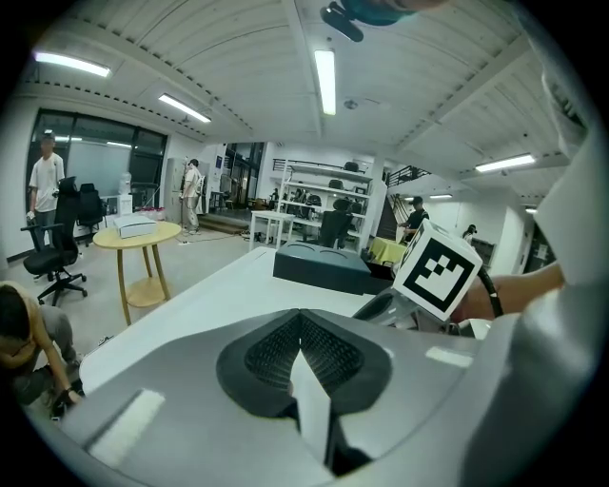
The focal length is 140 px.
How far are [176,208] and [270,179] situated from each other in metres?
3.399

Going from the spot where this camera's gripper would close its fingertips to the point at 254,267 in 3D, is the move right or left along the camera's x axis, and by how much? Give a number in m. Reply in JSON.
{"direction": "left", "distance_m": 0.142}

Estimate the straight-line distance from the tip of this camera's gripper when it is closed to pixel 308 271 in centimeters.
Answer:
24.8

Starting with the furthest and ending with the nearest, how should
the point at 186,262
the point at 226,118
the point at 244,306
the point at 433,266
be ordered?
1. the point at 226,118
2. the point at 186,262
3. the point at 244,306
4. the point at 433,266

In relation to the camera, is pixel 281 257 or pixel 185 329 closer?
pixel 185 329

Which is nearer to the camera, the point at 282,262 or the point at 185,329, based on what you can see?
the point at 185,329

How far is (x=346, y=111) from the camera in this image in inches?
82.47

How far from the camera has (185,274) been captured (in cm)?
152.2

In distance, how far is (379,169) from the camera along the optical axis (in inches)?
123.19

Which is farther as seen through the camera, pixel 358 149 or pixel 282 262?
pixel 358 149

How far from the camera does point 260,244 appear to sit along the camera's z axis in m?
3.121

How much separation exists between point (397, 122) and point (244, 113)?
3262 mm

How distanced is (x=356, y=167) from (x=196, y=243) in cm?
369.4

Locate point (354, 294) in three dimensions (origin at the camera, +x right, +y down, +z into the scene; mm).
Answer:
(143, 142, 353)

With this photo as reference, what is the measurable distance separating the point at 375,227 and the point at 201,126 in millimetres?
6792

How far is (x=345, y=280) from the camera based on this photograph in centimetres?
34.7

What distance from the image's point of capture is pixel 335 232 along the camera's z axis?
1.877 metres

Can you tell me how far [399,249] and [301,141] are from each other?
3.498 meters

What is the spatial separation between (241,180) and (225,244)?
3607 mm

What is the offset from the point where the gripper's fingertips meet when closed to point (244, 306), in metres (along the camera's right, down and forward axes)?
(-0.115, 0.073, 0.140)

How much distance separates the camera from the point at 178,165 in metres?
2.886

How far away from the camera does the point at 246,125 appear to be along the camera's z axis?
121.10 inches

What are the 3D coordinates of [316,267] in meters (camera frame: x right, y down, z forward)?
(0.040, 0.067, 0.351)

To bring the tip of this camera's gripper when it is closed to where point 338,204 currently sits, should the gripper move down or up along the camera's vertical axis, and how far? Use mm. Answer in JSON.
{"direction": "up", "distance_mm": 509}

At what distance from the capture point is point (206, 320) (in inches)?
7.65

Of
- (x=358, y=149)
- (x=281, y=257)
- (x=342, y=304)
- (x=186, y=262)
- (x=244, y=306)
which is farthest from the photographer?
(x=358, y=149)

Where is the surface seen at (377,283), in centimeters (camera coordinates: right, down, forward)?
(20.7, 11.6, 35.0)
